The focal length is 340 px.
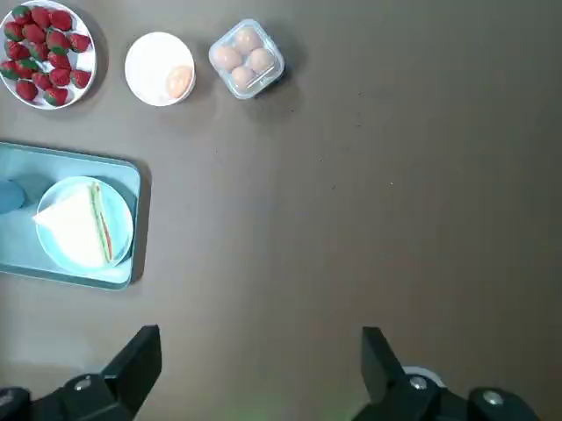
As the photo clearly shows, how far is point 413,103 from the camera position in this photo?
23.30 inches

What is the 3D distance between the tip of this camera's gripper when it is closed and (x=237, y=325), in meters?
0.54

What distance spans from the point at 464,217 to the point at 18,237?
2.789 ft

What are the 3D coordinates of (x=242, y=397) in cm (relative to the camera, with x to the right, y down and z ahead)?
(-8.0, 37.7, 68.4)

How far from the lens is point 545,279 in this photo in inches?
24.39

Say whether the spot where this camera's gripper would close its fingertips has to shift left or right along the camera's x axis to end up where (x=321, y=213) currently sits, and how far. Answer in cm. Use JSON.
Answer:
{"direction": "right", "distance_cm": 8.1}

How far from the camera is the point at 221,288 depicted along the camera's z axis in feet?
2.15

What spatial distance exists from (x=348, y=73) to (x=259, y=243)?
0.34 metres

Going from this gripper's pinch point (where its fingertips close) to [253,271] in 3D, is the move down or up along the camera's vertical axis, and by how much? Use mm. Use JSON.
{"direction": "down", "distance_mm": 59}

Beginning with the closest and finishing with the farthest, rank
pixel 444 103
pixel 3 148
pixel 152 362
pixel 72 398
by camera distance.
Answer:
1. pixel 72 398
2. pixel 152 362
3. pixel 444 103
4. pixel 3 148

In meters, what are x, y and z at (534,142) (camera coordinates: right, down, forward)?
(0.441, -0.122, 0.589)

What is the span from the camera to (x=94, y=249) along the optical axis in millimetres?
610

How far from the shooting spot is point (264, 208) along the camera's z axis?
63.0cm

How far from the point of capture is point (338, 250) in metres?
0.63

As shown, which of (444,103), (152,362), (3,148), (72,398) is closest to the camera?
(72,398)

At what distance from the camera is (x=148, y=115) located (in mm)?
619

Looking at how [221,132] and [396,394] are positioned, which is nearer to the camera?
[396,394]

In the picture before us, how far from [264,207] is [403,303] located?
319mm

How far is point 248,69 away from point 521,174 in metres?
0.51

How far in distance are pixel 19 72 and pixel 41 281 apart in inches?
15.58

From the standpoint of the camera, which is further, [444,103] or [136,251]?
[136,251]

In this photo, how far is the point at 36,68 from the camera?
0.61 meters

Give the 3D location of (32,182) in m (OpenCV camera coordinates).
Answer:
(-0.475, -0.056, 0.643)

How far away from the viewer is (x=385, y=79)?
589mm

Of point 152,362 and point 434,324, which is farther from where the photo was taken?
point 434,324

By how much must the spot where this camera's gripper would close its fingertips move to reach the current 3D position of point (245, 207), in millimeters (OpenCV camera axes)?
(-60, -63, 476)

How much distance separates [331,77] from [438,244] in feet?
1.18
